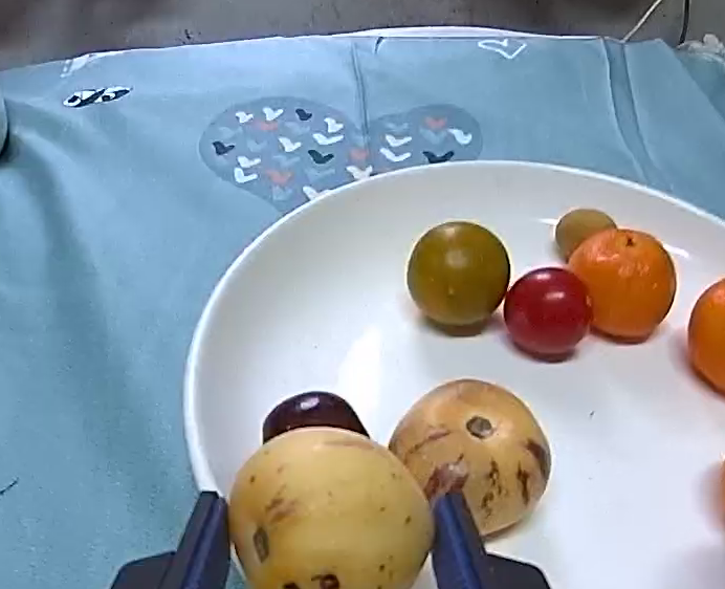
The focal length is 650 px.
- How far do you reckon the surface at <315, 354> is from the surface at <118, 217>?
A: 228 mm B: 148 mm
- B
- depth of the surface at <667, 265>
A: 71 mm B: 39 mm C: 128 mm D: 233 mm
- D
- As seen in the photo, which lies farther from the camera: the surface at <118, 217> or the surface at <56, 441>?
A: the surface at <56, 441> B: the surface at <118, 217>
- B
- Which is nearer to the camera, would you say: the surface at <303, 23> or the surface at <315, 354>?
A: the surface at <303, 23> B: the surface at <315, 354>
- B
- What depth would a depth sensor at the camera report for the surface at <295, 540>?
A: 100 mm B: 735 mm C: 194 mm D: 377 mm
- A
